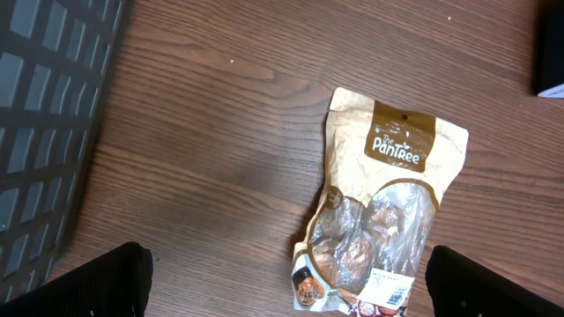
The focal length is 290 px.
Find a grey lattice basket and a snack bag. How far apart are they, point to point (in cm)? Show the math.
Grey lattice basket: pixel (62, 34), depth ≈ 17.3 cm
Snack bag: pixel (397, 149), depth ≈ 28.8 cm
Difference in the image plane ≈ 25.9 cm
Depth difference = 28.8 - 17.3 = 11.5 cm
Total distance = √(difference in the image plane² + depth difference²) = √(25.9² + 11.5²) = 28.3 cm
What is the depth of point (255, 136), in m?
0.29
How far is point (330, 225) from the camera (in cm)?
28.0
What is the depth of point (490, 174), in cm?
32.4
